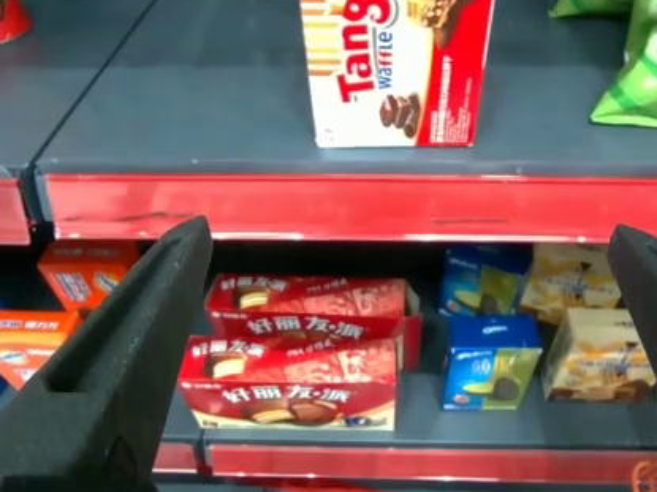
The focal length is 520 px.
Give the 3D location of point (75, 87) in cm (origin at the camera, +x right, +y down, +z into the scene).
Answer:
(-17.2, -10.8, 37.3)

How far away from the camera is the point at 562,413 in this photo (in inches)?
22.84

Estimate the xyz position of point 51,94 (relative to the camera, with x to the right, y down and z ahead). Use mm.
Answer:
(-186, -102, 370)

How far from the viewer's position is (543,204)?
276 millimetres

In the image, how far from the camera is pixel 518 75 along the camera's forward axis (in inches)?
13.55

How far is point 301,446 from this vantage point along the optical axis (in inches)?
23.09

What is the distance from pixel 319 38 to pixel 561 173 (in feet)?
0.482

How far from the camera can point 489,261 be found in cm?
58.9

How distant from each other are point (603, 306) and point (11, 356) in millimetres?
644

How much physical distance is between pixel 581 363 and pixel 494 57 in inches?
13.28

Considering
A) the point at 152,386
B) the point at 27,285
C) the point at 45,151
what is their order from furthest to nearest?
the point at 27,285 > the point at 45,151 > the point at 152,386

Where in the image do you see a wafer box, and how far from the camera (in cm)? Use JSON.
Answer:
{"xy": [396, 56], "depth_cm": 25.7}

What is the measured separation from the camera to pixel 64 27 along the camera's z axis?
0.442m

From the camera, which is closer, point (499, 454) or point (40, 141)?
point (40, 141)

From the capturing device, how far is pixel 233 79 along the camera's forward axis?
0.364 metres

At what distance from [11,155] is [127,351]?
29.1 centimetres

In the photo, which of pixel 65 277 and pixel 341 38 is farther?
pixel 65 277

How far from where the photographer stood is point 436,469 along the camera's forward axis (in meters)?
0.585
